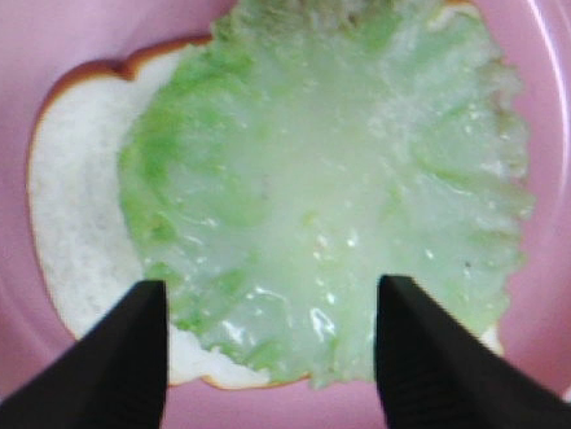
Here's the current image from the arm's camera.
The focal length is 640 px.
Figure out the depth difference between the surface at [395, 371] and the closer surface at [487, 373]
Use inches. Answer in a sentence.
The distance from the camera to the surface at [395, 371] exceeds that to the surface at [487, 373] by 0.9 inches.
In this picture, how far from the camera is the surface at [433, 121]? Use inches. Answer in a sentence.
The depth of the surface at [433, 121] is 7.0 inches.
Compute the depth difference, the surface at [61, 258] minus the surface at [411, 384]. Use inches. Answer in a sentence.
The surface at [61, 258] is farther from the camera than the surface at [411, 384] by 2.9 inches.
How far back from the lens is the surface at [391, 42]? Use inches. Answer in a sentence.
The surface at [391, 42] sits 6.7 inches from the camera.
